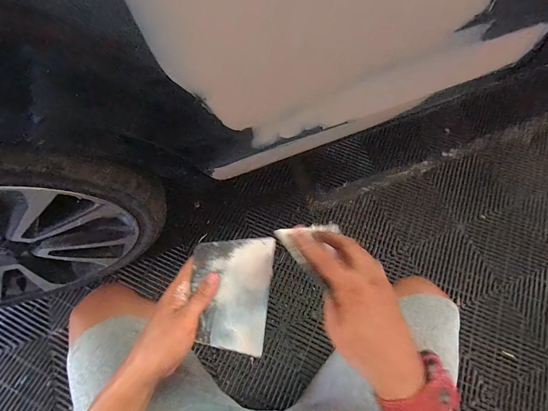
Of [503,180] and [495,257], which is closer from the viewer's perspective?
[495,257]

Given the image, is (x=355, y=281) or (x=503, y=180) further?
(x=503, y=180)

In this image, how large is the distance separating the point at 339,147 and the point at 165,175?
24.03 inches

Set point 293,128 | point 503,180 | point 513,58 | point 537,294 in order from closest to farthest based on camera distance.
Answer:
point 293,128 < point 513,58 < point 537,294 < point 503,180

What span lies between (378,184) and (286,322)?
1.723 ft

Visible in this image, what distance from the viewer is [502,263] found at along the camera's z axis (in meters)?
0.888

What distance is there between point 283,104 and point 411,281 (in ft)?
1.364

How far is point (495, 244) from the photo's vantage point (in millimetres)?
906

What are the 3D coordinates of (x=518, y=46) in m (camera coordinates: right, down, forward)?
(0.533, -0.346, 0.655)

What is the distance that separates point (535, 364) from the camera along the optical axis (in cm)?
77.0

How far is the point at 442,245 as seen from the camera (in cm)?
90.9

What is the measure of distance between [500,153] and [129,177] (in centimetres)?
114.6

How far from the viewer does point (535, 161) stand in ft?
3.330

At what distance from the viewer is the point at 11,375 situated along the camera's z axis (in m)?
0.780

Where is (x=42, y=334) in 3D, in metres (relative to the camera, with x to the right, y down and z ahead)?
(-0.618, 0.344, 0.803)

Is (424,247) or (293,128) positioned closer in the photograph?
(293,128)

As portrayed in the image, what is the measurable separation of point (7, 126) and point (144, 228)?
0.351 m

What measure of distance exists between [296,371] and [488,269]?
0.630m

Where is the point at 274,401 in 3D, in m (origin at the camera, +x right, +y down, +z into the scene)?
(0.001, 0.493, 0.754)

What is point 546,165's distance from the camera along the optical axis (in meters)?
1.010

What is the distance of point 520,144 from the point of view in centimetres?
103.7

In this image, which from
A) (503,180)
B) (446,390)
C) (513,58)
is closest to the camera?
(446,390)

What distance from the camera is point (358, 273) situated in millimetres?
321
